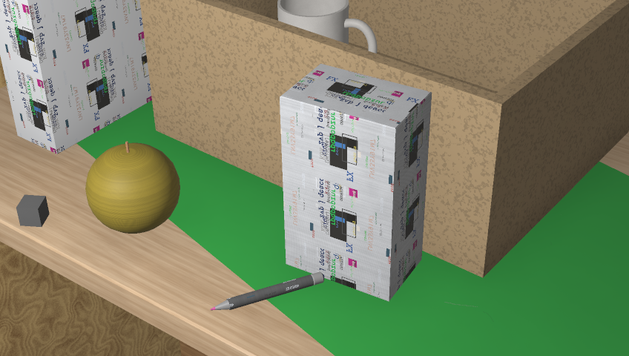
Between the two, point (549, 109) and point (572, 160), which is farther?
point (572, 160)

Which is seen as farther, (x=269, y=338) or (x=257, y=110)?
(x=257, y=110)

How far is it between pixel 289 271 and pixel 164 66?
27.0 centimetres

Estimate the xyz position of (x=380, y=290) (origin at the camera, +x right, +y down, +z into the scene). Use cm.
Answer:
(5.5, 9.3, 80.2)

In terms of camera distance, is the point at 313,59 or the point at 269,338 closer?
the point at 269,338

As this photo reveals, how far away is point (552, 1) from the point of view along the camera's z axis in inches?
39.19

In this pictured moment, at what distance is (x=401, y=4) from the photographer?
1120 millimetres

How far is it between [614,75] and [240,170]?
1.222ft

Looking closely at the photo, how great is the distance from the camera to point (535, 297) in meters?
0.807

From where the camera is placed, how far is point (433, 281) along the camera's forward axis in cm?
82.6

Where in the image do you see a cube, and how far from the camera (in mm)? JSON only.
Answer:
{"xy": [33, 211], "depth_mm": 888}

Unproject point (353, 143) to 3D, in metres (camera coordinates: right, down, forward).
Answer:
(0.030, -0.026, 0.738)

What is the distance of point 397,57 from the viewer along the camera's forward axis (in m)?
1.160

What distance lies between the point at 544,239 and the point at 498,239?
0.068 metres

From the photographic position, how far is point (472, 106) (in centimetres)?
75.2

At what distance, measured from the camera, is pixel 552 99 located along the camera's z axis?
0.815 metres

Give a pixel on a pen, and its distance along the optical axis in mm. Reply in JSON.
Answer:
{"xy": [271, 291], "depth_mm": 805}

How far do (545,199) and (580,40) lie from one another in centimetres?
15.1

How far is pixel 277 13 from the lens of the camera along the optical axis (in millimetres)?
1115
